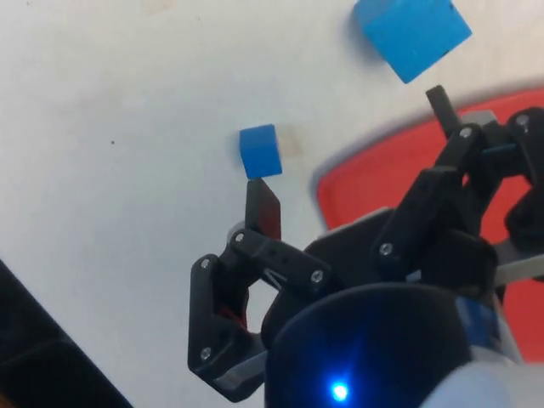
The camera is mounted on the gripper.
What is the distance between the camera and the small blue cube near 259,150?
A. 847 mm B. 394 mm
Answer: B.
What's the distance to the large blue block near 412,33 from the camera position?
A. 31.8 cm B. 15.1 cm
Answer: A.
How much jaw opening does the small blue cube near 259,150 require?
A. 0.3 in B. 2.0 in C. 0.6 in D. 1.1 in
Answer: D.
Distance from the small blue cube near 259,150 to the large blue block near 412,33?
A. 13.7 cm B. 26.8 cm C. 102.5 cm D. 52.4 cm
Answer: A.
